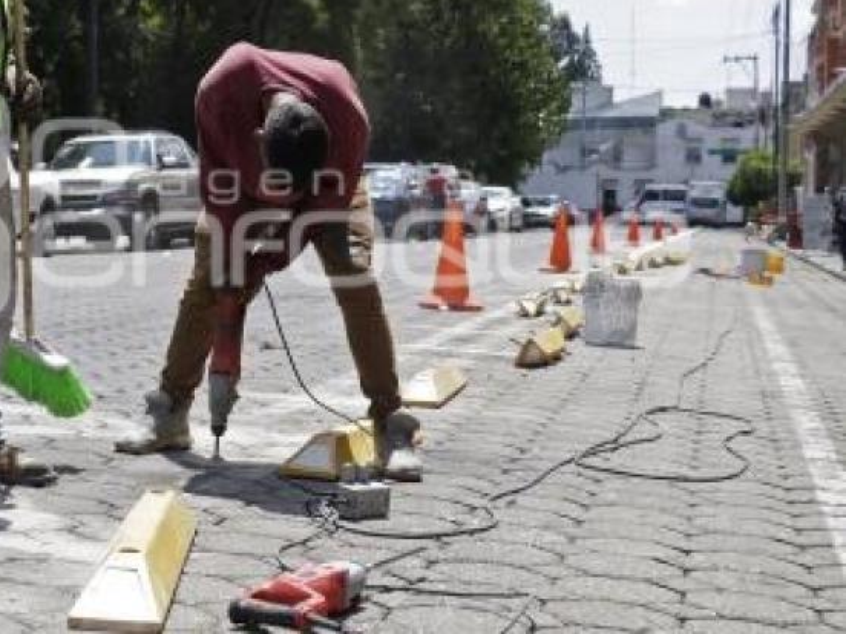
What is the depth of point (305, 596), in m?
3.555
